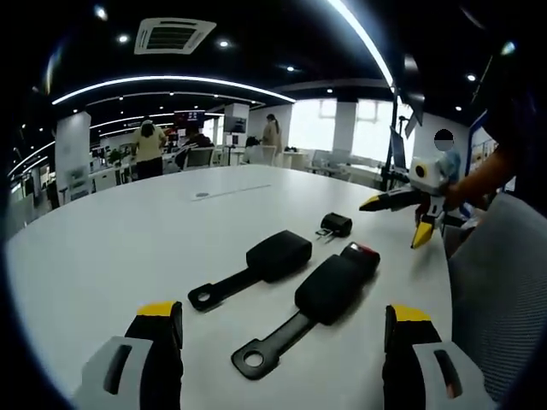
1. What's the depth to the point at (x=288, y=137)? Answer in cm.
Roughly 520.8 cm from the viewpoint.
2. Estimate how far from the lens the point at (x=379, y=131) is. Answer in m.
3.444 m, roughly.
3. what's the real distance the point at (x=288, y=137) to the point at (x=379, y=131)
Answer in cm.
It's about 277.6 cm.
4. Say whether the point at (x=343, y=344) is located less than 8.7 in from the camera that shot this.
Yes.
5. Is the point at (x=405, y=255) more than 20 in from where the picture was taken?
No.
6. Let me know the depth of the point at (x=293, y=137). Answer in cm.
Looks like 509.9 cm.
